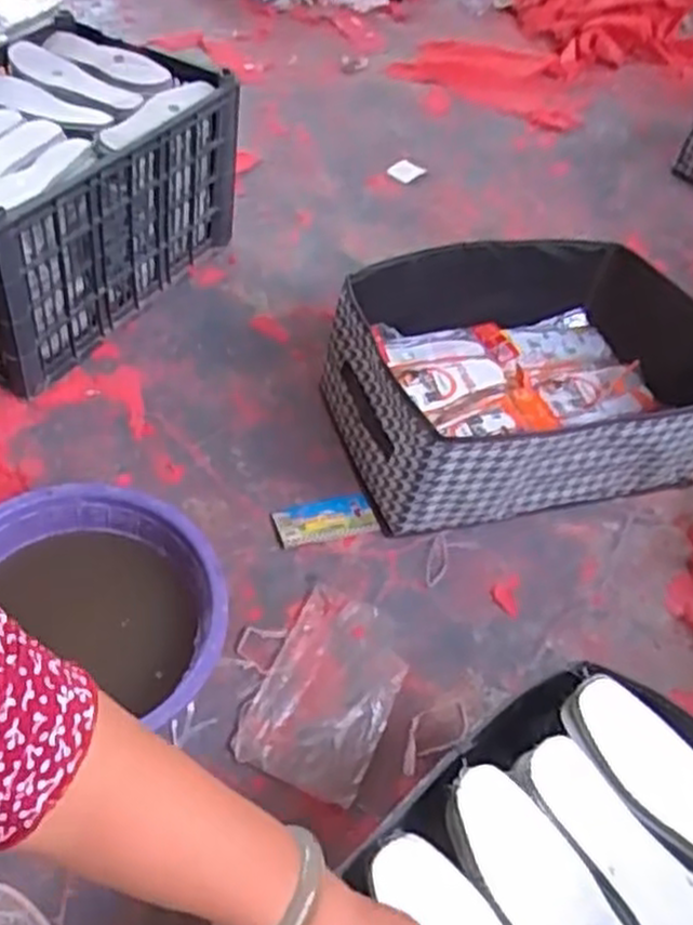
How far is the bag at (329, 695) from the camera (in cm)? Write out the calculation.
Endpoints: (368, 604), (283, 783)
Physical size ≈ 20.4 cm
Apparent size = √((368 − 283)² + (783 − 604)²) = 198 px
Focal length ≈ 810 px
Distance from the camera = focal length × physical size ÷ apparent size = 810 × 20.4 ÷ 198 = 83.5 cm
